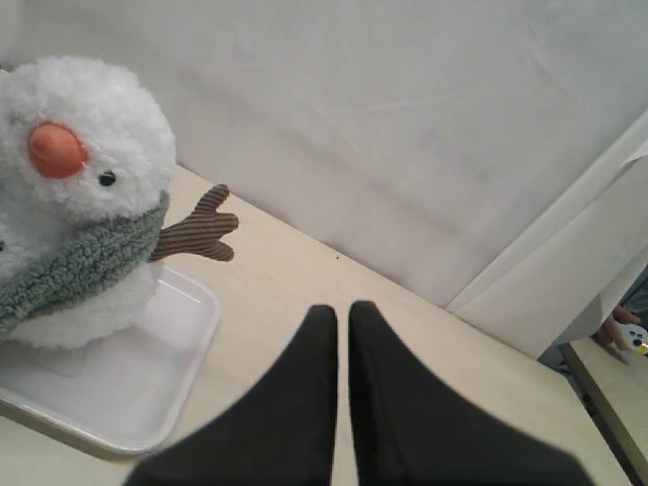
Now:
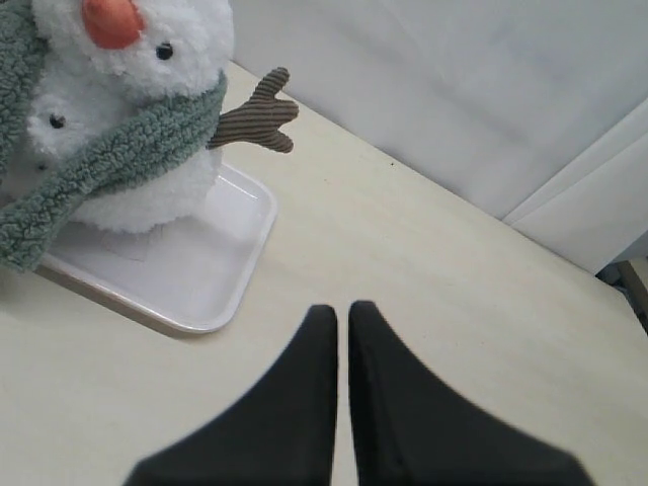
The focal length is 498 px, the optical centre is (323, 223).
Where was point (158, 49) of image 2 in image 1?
[101, 177]
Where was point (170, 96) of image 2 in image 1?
[111, 218]
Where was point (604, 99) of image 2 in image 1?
[525, 197]
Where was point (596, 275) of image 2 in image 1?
[538, 360]
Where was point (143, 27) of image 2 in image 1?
[86, 159]
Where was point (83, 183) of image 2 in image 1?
[19, 307]
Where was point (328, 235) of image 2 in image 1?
[273, 335]
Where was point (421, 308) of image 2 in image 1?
hidden
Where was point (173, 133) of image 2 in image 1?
[113, 252]
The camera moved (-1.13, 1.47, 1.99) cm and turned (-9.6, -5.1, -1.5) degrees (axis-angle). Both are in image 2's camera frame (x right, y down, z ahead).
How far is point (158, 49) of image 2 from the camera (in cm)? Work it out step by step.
In image 1: (101, 177)
Lens distortion: small
With the camera's turn undone = (101, 177) rotated by (9.6, 5.1, 1.5) degrees = (149, 89)
Disparity in y = 89 - 49 = 40 px
Pixels from centre = 89 - 223 = -134 px
Depth = (focal length * move down - pixels from centre * move ahead) / disparity = (498 * 1.47 - (-134) * 1.99) / 40 = (732.06 - (-266.66)) / 40 = 998.72 / 40 = 25.0 cm
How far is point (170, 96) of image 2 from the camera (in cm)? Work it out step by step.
In image 1: (111, 218)
Lens distortion: small
With the camera's turn undone = (111, 218) rotated by (9.6, 5.1, 1.5) degrees = (160, 130)
Disparity in y = 130 - 96 = 34 px
Pixels from centre = 130 - 223 = -93 px
Depth = (focal length * move down - pixels from centre * move ahead) / disparity = (498 * 1.47 - (-93) * 1.99) / 34 = (732.06 - (-185.07)) / 34 = 917.13 / 34 = 27.0 cm
